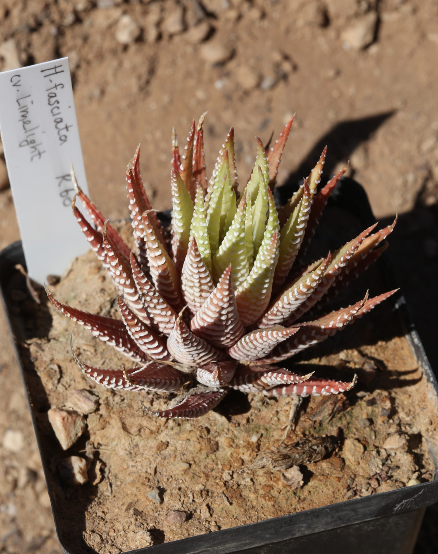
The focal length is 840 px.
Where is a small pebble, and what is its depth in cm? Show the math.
Position in the image: (66, 426)
Edges: (55, 407), (75, 441)
Size in the image = sqrt((75 - 55)^2 + (441 - 407)^2) = 39 px
Physical size ≈ 1.1 cm
Distance = focal length * physical size / size in the image = 840 * 1.1 / 39 = 23.7 cm
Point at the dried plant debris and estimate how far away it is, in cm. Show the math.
Position in the image: (295, 453)
Edges: (248, 466), (336, 442)
Size in the image = sqrt((336 - 248)^2 + (466 - 442)^2) = 91 px
Physical size ≈ 2.5 cm
Distance = focal length * physical size / size in the image = 840 * 2.5 / 91 = 23.1 cm
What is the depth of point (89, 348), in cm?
24.9
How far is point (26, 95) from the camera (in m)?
0.23
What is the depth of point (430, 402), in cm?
24.1
